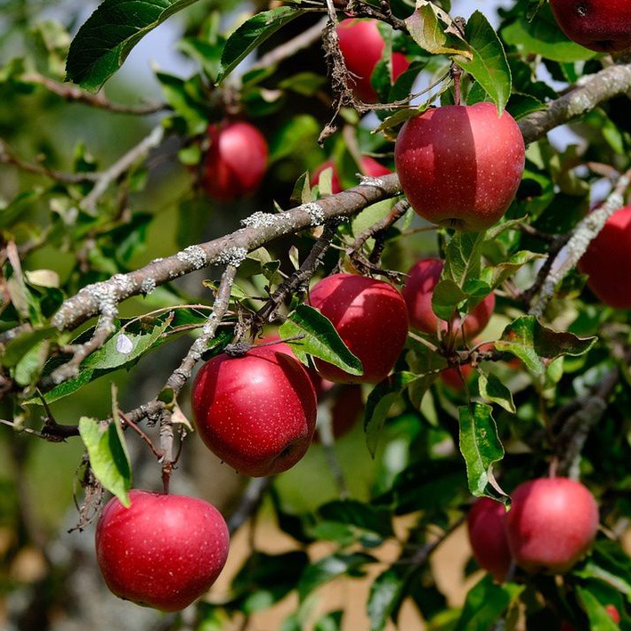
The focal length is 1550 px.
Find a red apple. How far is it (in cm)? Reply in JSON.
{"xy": [160, 548], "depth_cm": 84.4}
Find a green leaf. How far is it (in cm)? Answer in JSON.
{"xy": [143, 12], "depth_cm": 86.1}
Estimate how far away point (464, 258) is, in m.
0.933
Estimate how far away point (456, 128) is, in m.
0.859
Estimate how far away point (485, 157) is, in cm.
85.9
